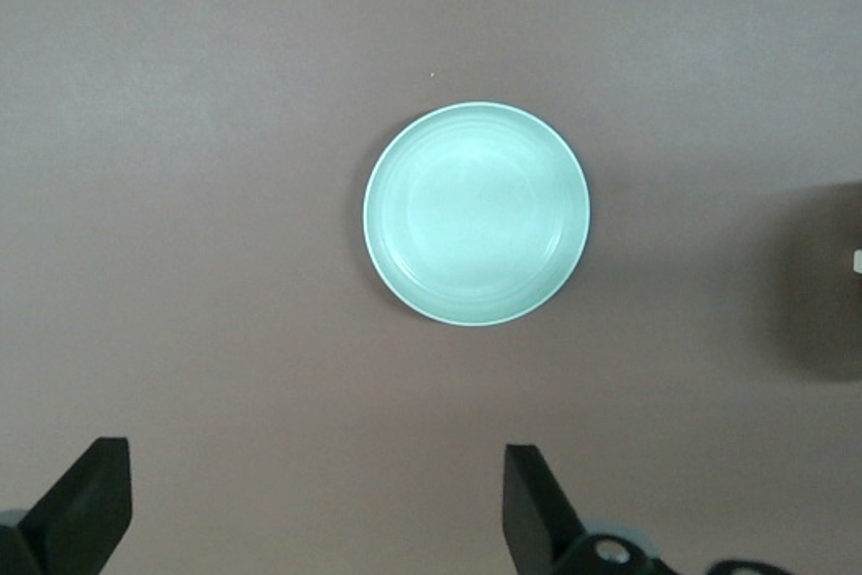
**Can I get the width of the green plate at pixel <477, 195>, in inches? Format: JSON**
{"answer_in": 7.3}

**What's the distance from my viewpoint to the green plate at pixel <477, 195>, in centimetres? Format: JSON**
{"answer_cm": 53.6}

